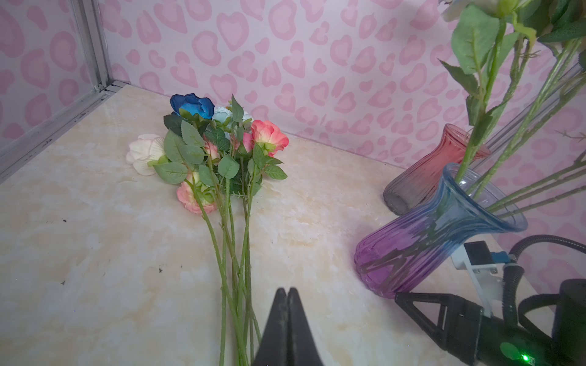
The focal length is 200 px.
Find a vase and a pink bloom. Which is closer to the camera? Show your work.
Vase: at (397, 256), depth ≈ 31.4 cm
Pink bloom: at (269, 138), depth ≈ 43.2 cm
Depths: 31.4 < 43.2
Closer: vase
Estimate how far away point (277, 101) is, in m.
0.601
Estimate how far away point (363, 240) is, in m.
0.378
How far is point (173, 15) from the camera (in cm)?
46.3
